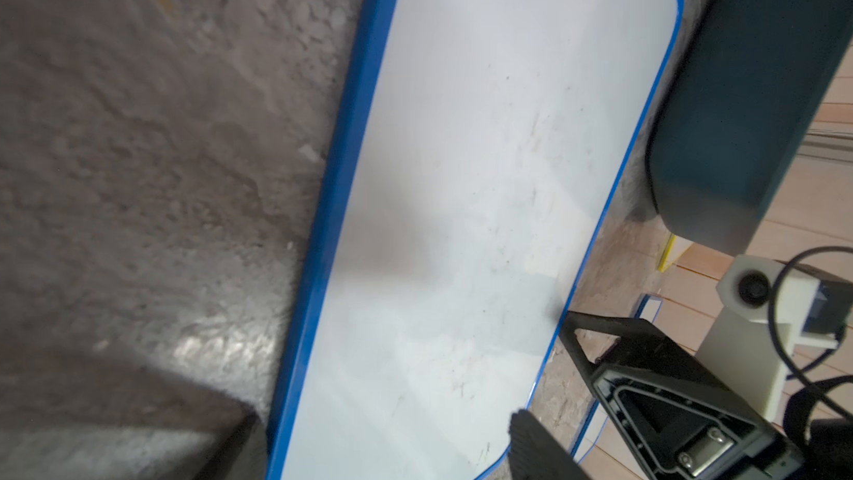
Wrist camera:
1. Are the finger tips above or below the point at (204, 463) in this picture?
In the picture, the finger tips are above the point at (204, 463).
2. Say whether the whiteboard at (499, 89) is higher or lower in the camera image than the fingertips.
In the camera image, the whiteboard at (499, 89) appears higher than the fingertips.
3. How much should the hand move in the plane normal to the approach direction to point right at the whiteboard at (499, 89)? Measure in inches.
Shift 1.4 in to the right and 3.0 in up.
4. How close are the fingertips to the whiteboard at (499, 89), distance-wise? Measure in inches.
Around 3.9 in to the whiteboard at (499, 89).
